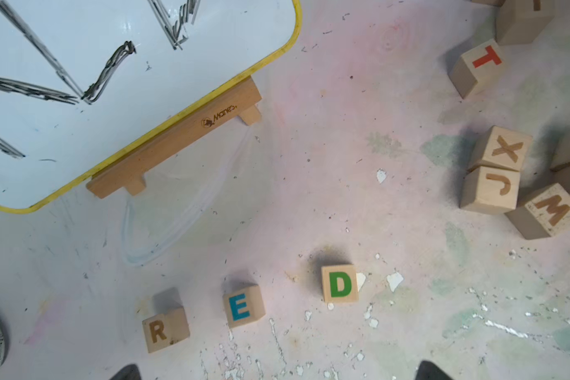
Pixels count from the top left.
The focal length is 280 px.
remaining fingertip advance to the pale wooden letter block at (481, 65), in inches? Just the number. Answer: 8.0
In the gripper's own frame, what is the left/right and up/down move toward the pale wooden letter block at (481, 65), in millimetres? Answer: right 176 / up 83
